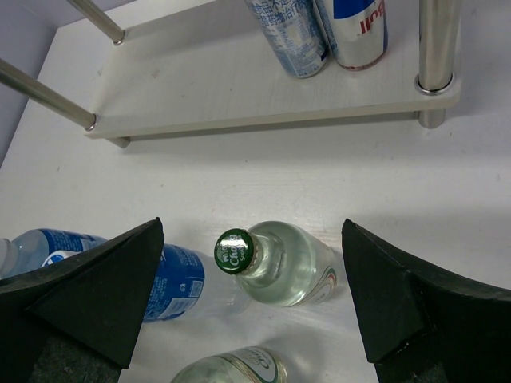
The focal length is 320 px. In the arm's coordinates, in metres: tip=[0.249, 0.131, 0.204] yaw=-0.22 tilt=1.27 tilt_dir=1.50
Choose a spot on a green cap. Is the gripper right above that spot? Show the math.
Green cap: pixel (235, 243)
Spot straight below the gripper: (311, 255)
Offset right in the picture ≈ -0.027 m
Offset up in the picture ≈ 0.000 m
Picture right, in the arm's axes = (cos(yaw), sin(yaw)) = (cos(-0.22), sin(-0.22)) = (0.976, -0.218)
Picture up, in the arm's axes = (-sin(yaw), cos(yaw)) = (0.218, 0.976)
Move = offset right * picture right + offset up * picture up = -0.027 * (0.976, -0.218) + 0.000 * (0.218, 0.976) = (-0.026, 0.006) m
Target = tip + move = (0.249, 0.131) + (-0.026, 0.006) = (0.223, 0.137) m
Length of the move = sqrt((-0.026)^2 + 0.006^2) = 0.027 m
Lined up (within 0.02 m)? 0.027 >= 0.02, so no
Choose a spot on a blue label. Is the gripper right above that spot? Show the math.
Blue label: pixel (178, 285)
Spot straight below the gripper: (311, 255)
Offset right in the picture ≈ -0.101 m
Offset up in the picture ≈ -0.020 m
Picture right, in the arm's axes = (cos(yaw), sin(yaw)) = (cos(-0.22), sin(-0.22)) = (0.976, -0.218)
Picture up, in the arm's axes = (-sin(yaw), cos(yaw)) = (0.218, 0.976)
Move = offset right * picture right + offset up * picture up = -0.101 * (0.976, -0.218) + (-0.020) * (0.218, 0.976) = (-0.103, 0.002) m
Target = tip + move = (0.249, 0.131) + (-0.103, 0.002) = (0.146, 0.133) m
Length of the move = sqrt((-0.103)^2 + 0.002^2) = 0.103 m
Lined up (within 0.02 m)? 0.103 >= 0.02, so no
